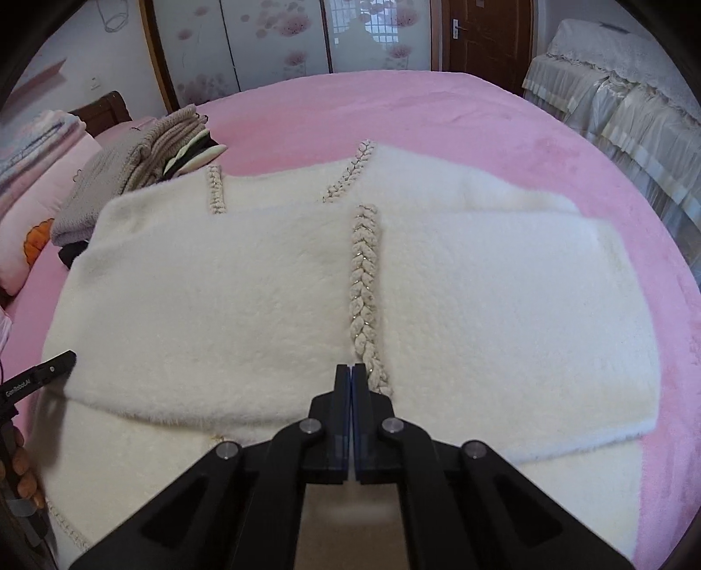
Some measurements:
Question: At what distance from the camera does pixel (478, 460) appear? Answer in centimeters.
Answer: 6.0

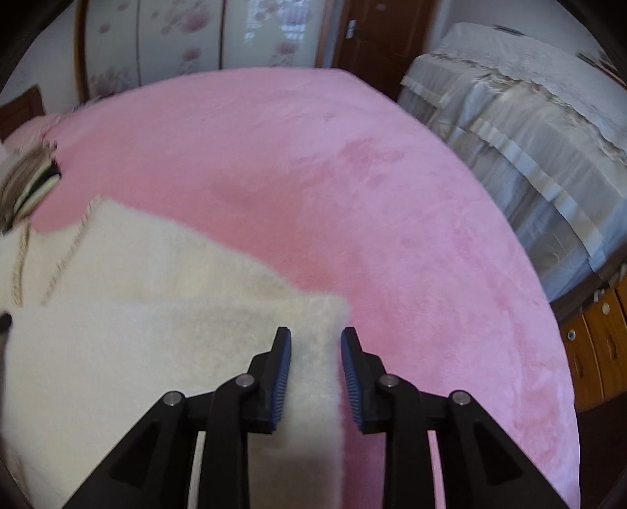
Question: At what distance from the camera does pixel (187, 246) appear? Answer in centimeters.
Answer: 16.6

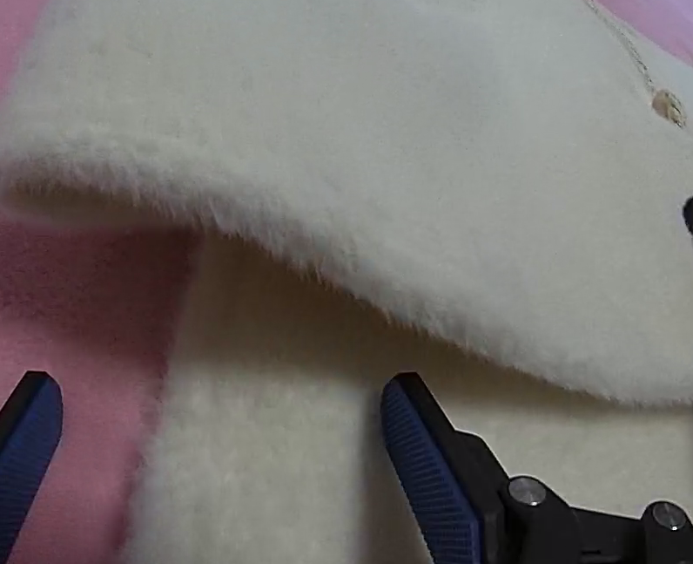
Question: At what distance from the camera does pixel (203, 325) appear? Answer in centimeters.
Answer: 10.6

